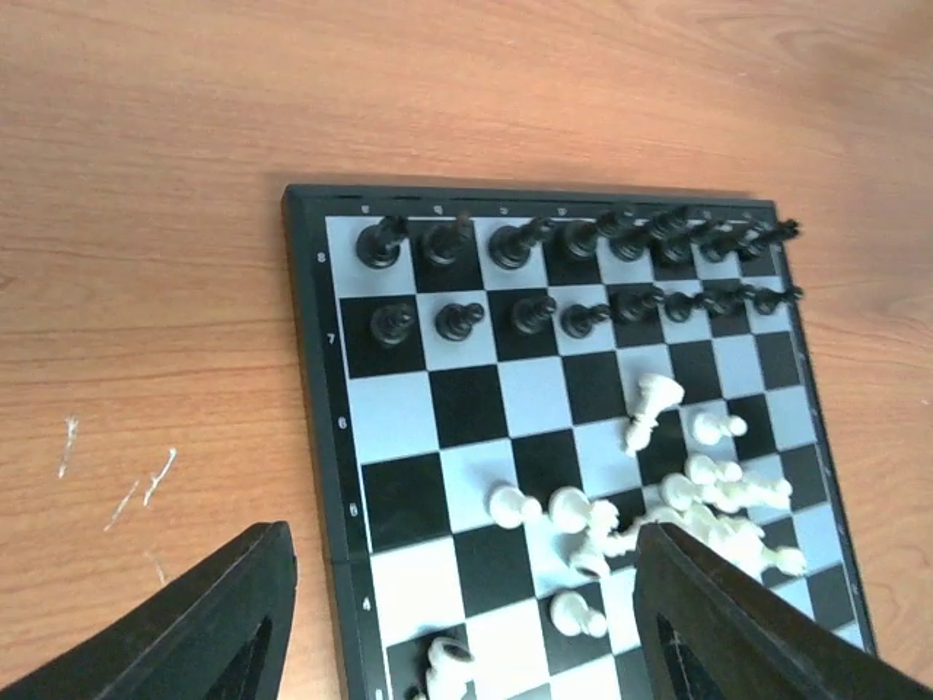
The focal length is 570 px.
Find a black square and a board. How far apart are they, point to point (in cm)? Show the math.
Black square: pixel (464, 394), depth ≈ 23.1 cm
Board: pixel (429, 422), depth ≈ 22.3 cm
Offset across the image ≈ 1.7 cm
Depth offset = 23.1 - 22.3 = 0.8 cm
Distance = √(offset across the image² + depth offset²) = √(1.7² + 0.8²) = 1.9 cm
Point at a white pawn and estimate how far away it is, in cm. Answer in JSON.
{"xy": [575, 619], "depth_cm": 22.2}
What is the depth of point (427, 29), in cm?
27.5
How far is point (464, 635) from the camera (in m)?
0.21
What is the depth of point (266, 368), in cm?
21.8
